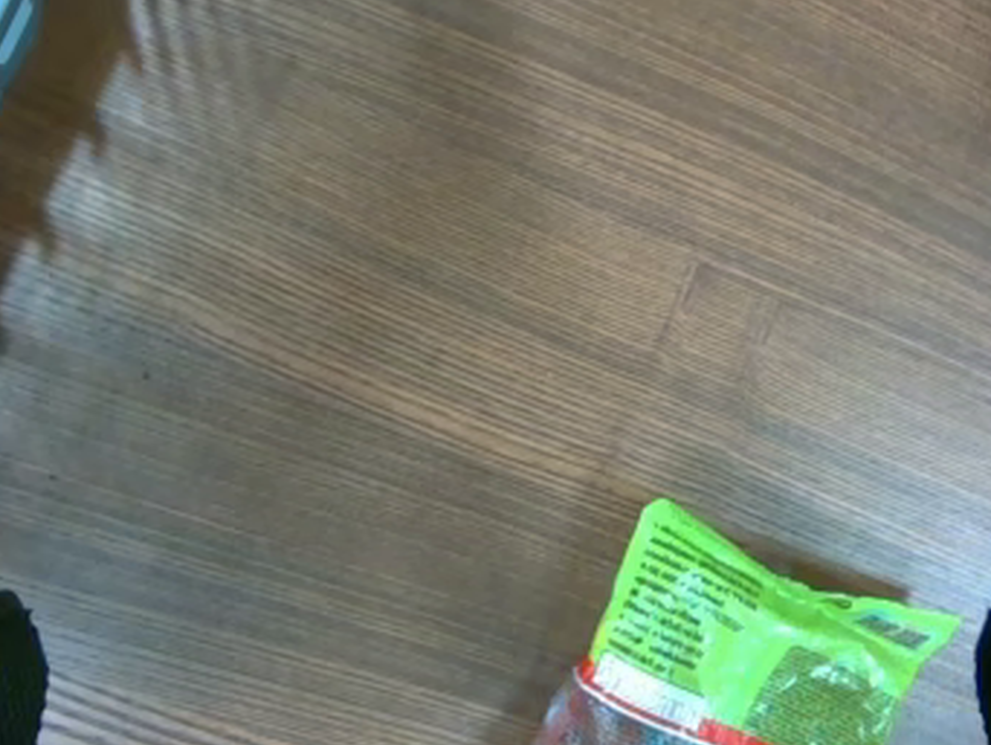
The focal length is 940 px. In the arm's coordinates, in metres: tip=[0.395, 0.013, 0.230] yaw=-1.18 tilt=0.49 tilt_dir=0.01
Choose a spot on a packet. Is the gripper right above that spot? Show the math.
Packet: pixel (722, 711)
Where the gripper would land: (379, 401)
Error right in the image ≈ 0.122 m
Error up in the image ≈ -0.110 m
Image right, in the arm's axes = (cos(yaw), sin(yaw)) = (cos(-1.18), sin(-1.18)) = (0.381, -0.925)
Image up, in the arm's axes = (-sin(yaw), cos(yaw)) = (0.925, 0.381)
Move = error right * image right + error up * image up = 0.122 * (0.381, -0.925) + (-0.110) * (0.925, 0.381) = (-0.055, -0.155) m
Target = tip + move = (0.395, 0.013) + (-0.055, -0.155) = (0.340, -0.142) m
Length of the move = sqrt((-0.055)^2 + (-0.155)^2) = 0.164 m
Lined up (within 0.02 m)? 0.164 >= 0.02, so no
